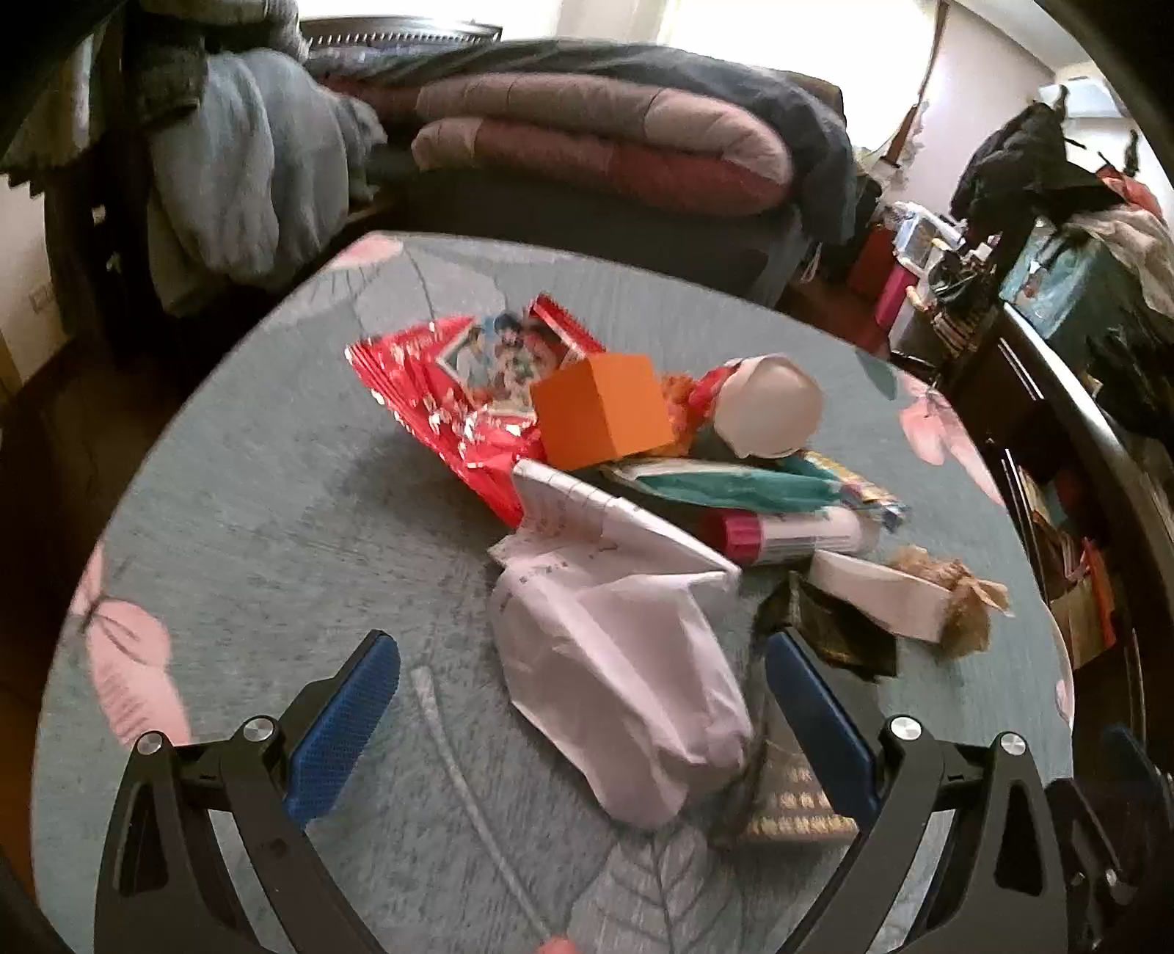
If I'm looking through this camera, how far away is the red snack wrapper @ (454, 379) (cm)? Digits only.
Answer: 16.4
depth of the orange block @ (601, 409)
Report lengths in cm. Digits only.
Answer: 13.8
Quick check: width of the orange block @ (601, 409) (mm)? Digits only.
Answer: 45
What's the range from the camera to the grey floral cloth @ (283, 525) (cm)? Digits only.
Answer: 14.1
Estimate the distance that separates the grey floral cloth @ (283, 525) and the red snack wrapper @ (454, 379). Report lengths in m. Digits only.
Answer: 0.086
